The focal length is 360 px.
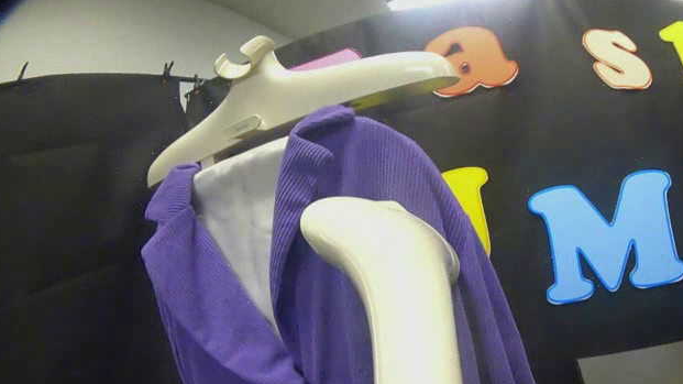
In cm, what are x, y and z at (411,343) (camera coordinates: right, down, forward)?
(2.2, 5.7, 10.7)

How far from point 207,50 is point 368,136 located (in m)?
2.455

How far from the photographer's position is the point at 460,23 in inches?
33.92

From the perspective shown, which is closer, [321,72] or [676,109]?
[321,72]

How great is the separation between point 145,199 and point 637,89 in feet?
4.577

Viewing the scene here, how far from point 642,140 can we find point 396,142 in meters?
0.748

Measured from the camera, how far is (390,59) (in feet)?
1.052

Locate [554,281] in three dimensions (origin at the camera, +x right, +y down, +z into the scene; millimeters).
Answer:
(480, 215, 687)

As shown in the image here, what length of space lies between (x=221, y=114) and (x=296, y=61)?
2.177 ft

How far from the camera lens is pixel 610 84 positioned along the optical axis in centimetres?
68.8

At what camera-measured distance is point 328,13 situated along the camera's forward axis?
115.45 inches

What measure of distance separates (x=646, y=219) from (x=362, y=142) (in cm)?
74.0

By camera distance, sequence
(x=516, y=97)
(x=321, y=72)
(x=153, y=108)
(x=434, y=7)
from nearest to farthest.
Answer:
(x=321, y=72) → (x=516, y=97) → (x=434, y=7) → (x=153, y=108)

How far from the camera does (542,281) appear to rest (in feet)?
2.297

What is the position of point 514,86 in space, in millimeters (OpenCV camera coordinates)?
(396, -323, 791)

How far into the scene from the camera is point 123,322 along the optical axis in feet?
2.495

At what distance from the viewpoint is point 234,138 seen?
1.235 ft

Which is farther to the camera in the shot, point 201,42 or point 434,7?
point 201,42

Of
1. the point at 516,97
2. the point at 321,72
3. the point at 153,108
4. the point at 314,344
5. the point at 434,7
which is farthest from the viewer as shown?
the point at 153,108

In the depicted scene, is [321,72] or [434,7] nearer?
[321,72]

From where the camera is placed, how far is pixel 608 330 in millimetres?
603

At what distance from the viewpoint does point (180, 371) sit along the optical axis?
1.141 feet

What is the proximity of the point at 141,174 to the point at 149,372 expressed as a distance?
0.663 m
